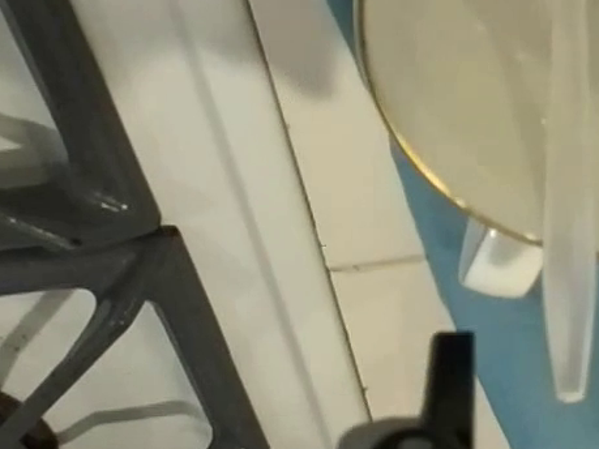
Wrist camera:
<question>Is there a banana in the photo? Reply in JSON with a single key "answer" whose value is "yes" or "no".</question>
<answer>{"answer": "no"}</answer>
<question>which one is more distant the spot at column 514, row 95 or the spot at column 296, row 354</question>
<answer>spot at column 296, row 354</answer>
<question>How far are the spot at column 548, row 219 and the spot at column 570, row 116 from each other? In centimeters, please. Number only.</question>
<answer>1.9</answer>
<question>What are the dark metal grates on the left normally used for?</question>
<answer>They hold pots and pans above the burners of a stove.</answer>
<question>From where this photo was taken, how far away is the spot at column 548, row 219? In centimeters, please. Number only.</question>
<answer>16.3</answer>
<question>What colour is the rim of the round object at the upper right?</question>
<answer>Gold</answer>
<question>Checking: how far is the spot at column 253, row 407 from my camera right now? In centimeters, please. Number only.</question>
<answer>37.5</answer>
